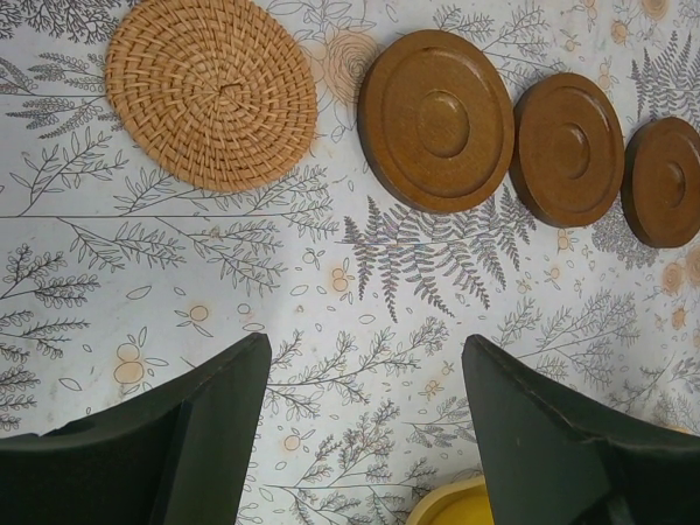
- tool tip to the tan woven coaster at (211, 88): 15.7 centimeters.
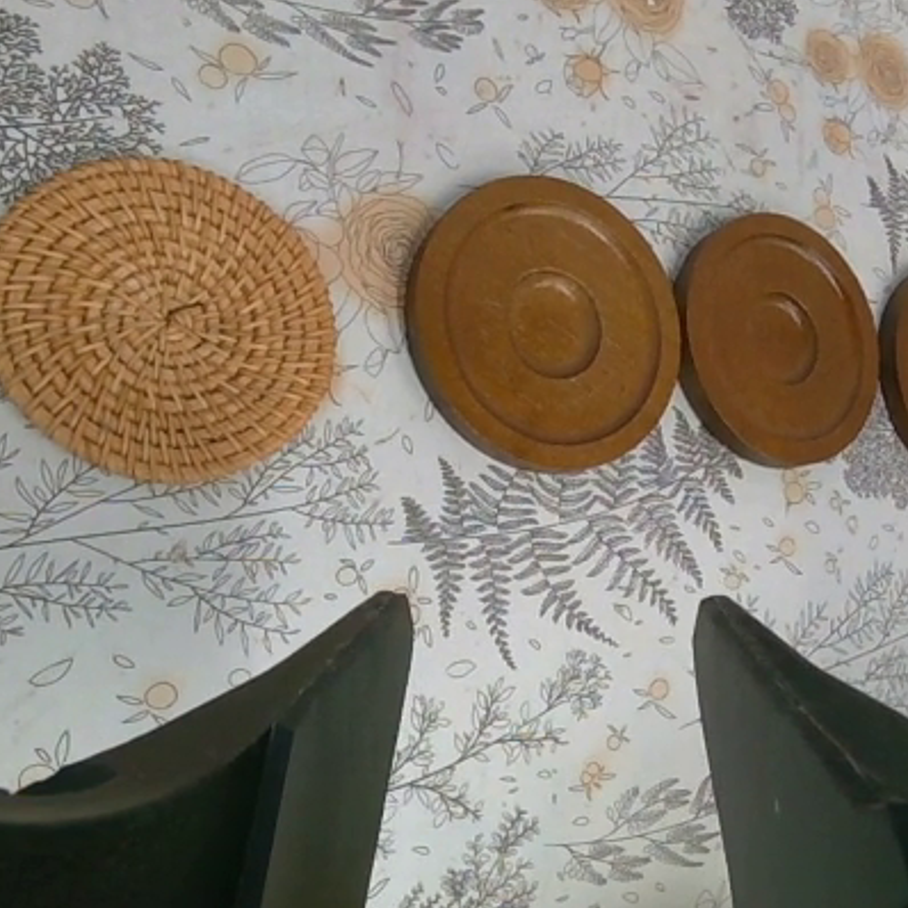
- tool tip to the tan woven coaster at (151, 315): 17.9 centimeters.
